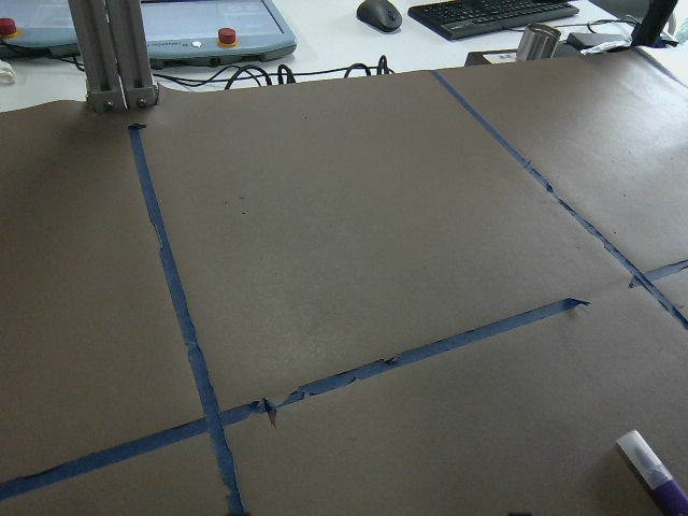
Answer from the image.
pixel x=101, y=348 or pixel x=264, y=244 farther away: pixel x=264, y=244
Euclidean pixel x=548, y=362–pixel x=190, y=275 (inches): 11.4
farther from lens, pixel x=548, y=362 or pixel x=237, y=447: pixel x=548, y=362
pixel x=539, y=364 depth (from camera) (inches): 15.2
